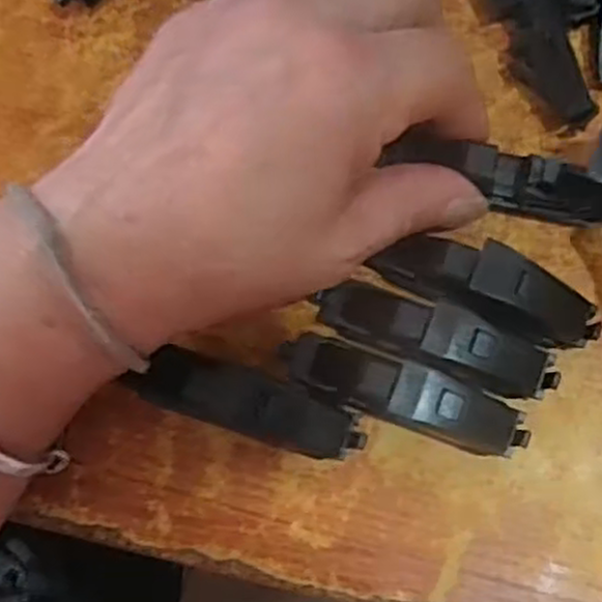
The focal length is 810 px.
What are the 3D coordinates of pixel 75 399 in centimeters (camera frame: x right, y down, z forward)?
(-5.9, 2.7, 22.3)

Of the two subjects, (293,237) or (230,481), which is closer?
(293,237)

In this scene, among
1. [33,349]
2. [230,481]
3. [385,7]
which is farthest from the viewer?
[230,481]

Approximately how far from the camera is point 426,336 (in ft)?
0.806

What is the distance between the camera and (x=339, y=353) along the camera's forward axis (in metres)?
0.260

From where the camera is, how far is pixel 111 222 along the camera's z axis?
0.693 feet

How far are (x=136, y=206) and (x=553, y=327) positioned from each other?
0.434ft

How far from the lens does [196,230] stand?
8.20 inches

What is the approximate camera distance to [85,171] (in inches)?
8.72

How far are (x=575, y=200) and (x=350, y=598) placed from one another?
14.9 centimetres

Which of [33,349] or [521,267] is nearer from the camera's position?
[33,349]

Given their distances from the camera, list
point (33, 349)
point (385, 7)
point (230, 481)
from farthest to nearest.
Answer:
point (230, 481), point (385, 7), point (33, 349)

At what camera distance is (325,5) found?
0.725ft

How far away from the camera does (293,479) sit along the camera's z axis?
0.260 meters

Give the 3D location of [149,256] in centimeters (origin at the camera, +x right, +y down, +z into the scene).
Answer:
(-3.7, -1.0, 20.9)

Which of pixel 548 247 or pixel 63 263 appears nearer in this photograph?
pixel 63 263

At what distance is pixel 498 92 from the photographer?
0.940 feet

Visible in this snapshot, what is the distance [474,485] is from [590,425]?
4.4 centimetres

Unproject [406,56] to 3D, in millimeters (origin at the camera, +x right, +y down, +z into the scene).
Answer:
(29, -64, 221)

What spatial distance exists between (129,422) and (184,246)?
3.31 inches

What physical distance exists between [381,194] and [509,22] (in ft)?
0.323

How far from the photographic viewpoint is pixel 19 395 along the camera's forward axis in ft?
0.693
